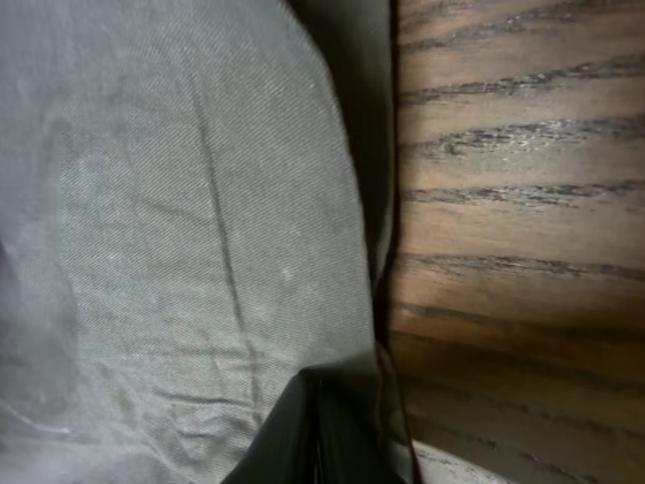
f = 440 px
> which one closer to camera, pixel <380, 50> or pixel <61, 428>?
pixel <380, 50>
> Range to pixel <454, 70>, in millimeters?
64
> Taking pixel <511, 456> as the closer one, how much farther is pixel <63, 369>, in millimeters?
75
